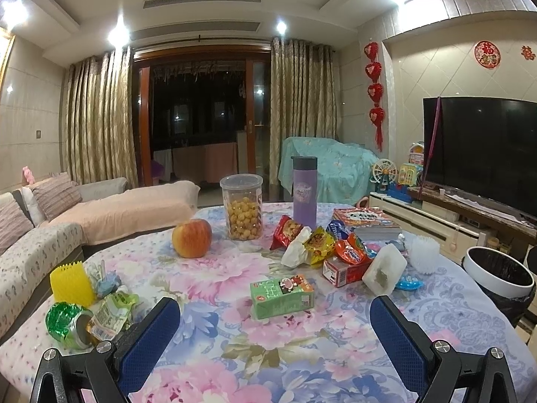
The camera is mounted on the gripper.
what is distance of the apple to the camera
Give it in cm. approx. 44.1 cm
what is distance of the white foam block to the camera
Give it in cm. approx. 31.7 cm
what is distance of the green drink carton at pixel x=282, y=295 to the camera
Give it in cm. approx. 29.9 cm
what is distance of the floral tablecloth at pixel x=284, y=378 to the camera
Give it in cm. approx. 20.3 cm
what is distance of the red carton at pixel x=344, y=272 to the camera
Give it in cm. approx. 34.1 cm
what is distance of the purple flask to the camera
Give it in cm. approx. 54.9 cm
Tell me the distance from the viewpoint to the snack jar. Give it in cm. approx. 52.4 cm
